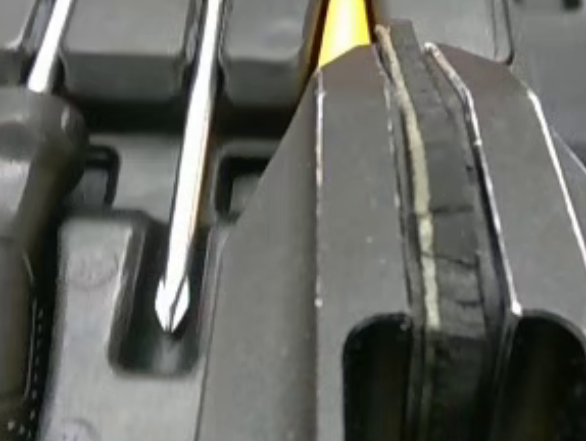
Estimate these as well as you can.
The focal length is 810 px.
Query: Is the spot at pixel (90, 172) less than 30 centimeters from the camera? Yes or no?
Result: Yes
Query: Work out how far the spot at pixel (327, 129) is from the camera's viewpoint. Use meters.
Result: 0.071 meters from the camera.
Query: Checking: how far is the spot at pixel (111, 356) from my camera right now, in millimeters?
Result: Roughly 113 millimeters from the viewpoint.
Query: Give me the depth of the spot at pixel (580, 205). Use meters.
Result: 0.065 meters.
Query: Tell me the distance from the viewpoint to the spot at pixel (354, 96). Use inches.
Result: I'd estimate 2.9 inches.
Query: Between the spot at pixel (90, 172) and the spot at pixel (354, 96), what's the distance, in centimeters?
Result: That's roughly 7.7 centimeters.
